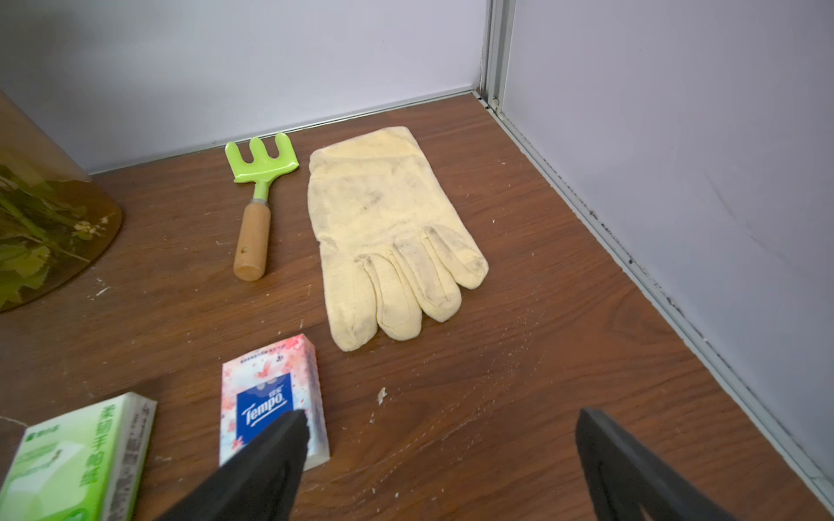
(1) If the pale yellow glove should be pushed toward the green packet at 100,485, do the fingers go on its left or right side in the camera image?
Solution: Right.
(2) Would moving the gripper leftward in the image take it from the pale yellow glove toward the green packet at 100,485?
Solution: Yes.
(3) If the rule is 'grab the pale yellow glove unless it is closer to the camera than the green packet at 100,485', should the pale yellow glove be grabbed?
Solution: Yes.
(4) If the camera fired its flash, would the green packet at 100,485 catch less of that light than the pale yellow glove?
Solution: No.
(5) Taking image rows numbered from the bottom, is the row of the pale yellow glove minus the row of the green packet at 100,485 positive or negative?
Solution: Positive.
